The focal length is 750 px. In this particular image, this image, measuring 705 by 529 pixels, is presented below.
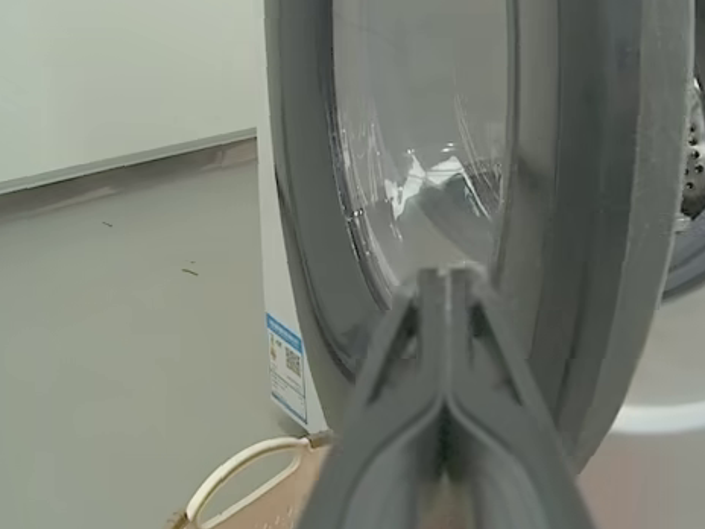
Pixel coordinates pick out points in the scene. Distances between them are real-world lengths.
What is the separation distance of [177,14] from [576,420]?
128.9 centimetres

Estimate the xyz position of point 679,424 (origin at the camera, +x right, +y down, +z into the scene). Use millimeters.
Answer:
(197, 97, 431)

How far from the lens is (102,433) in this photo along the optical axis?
0.843 metres

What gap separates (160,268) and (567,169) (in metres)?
1.106

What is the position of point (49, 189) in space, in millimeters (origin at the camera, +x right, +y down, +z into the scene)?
(-620, -152, 1569)

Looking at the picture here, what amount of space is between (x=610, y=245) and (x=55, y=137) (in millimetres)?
1239

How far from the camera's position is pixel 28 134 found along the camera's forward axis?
124.3 centimetres

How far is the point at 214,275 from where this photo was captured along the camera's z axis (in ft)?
3.908

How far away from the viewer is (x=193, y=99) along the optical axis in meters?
1.402

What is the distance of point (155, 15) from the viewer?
1.316 meters

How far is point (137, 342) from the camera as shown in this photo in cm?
101.4

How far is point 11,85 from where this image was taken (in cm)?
120.7

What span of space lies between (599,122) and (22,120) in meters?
1.224

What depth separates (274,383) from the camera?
32.06 inches

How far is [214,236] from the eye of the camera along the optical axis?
1342 millimetres

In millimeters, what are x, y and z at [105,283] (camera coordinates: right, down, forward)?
(-381, 30, 1175)
